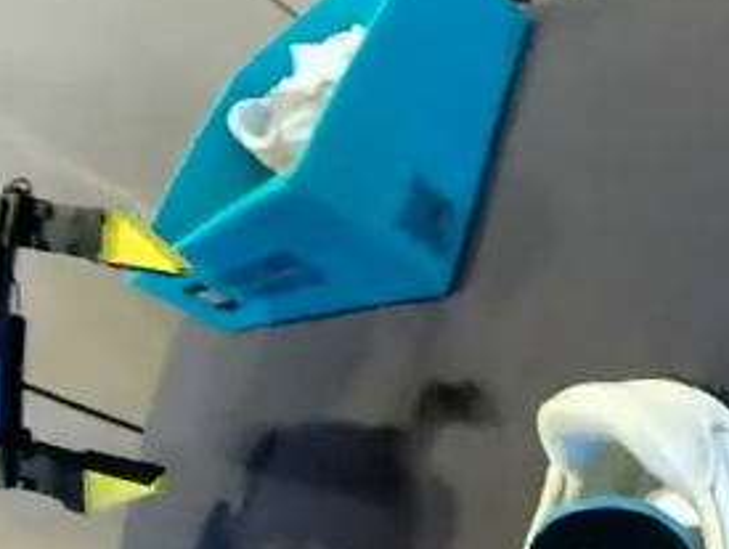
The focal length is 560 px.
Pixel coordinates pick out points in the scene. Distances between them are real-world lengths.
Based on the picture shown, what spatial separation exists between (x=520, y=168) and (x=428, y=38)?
0.122 metres

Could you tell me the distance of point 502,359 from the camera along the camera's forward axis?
1.035ft

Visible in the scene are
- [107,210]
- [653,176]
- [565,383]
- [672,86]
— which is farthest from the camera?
[672,86]

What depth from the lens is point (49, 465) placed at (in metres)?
0.214

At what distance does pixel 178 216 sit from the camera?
630mm

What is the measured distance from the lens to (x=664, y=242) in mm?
267

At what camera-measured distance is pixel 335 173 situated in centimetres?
32.5

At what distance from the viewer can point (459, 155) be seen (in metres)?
0.398

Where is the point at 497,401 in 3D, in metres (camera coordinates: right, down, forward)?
(0.074, 0.072, 0.303)

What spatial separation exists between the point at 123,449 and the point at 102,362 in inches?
9.78

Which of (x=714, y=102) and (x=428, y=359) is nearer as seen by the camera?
(x=714, y=102)

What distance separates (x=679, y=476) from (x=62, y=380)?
62.18 inches

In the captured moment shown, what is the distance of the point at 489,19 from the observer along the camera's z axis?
1.464 ft

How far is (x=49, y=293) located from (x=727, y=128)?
1594mm

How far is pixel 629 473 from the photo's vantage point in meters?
0.126

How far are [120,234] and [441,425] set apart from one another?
21.7cm

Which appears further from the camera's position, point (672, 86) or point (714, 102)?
point (672, 86)

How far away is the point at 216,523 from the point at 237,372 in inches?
6.32

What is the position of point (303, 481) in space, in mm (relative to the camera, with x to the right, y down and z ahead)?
(-52, 155, 410)

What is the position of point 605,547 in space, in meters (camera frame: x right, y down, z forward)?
(0.062, 0.072, 0.125)

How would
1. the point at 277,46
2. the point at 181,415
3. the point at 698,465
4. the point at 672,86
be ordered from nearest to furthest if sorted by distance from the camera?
the point at 698,465, the point at 672,86, the point at 277,46, the point at 181,415

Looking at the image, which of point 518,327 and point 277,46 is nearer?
point 518,327

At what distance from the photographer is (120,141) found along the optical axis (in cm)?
163.4
